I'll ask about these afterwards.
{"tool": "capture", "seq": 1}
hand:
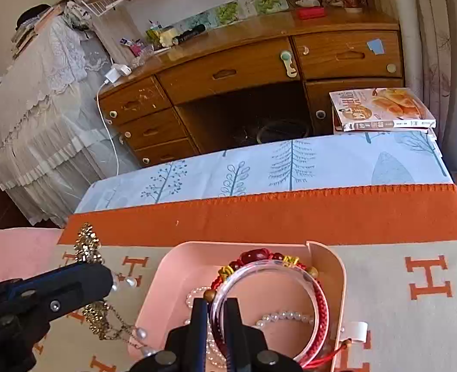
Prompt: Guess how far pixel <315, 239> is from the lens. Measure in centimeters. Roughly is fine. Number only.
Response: 26

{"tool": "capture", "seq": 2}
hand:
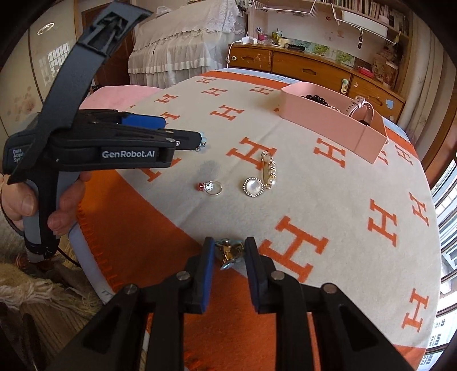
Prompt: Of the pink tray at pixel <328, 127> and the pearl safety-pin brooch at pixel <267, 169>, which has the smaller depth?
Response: pearl safety-pin brooch

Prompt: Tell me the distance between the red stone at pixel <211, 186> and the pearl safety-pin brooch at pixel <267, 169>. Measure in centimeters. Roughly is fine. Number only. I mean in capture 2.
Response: 6

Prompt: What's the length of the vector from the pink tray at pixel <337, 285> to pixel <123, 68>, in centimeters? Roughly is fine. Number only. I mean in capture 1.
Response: 113

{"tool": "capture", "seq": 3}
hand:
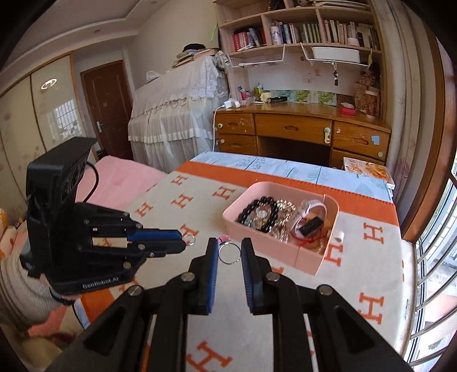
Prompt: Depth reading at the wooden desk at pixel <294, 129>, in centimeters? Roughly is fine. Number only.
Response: 91

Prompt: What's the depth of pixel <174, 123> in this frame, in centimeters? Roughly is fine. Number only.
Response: 136

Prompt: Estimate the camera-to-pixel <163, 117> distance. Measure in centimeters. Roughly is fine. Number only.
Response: 143

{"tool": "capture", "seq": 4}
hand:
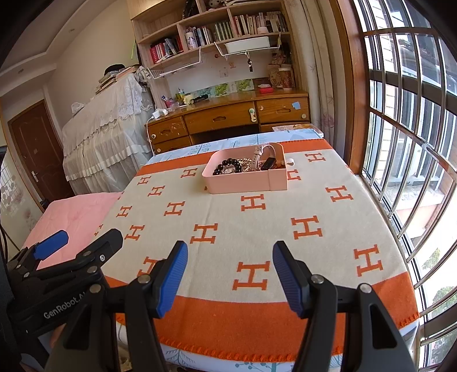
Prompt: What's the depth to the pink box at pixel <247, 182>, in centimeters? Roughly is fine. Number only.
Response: 35

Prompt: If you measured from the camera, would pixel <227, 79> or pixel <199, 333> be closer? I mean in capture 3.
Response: pixel <199, 333>

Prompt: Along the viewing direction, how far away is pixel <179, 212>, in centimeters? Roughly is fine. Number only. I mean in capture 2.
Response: 15

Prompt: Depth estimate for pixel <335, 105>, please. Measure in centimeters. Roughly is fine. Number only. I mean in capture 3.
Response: 105

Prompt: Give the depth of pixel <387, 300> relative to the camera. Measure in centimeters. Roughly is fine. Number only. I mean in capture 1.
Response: 19

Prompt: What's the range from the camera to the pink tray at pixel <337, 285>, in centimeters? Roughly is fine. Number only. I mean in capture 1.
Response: 19

